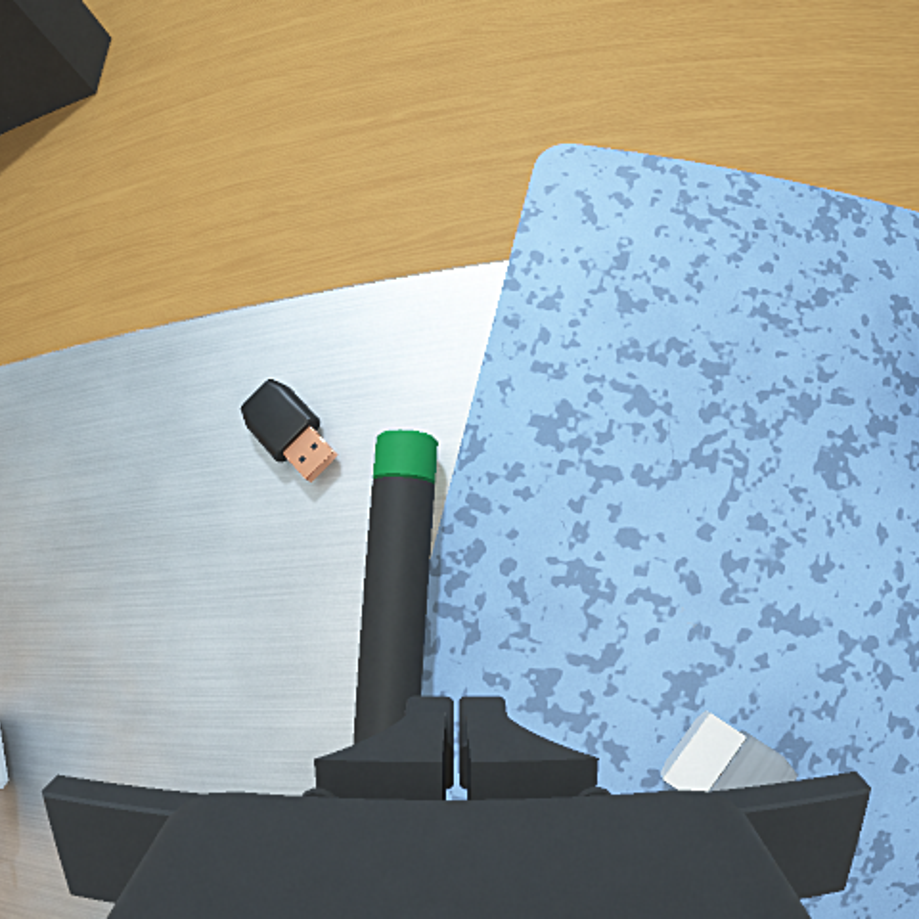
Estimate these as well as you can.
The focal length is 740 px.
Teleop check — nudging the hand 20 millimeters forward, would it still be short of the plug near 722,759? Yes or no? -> yes
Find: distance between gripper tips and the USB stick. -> 116 millimeters
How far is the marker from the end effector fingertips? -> 64 millimeters
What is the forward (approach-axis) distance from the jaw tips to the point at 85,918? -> 56 millimeters
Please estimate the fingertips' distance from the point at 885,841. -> 138 millimeters
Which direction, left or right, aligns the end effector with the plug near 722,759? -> right
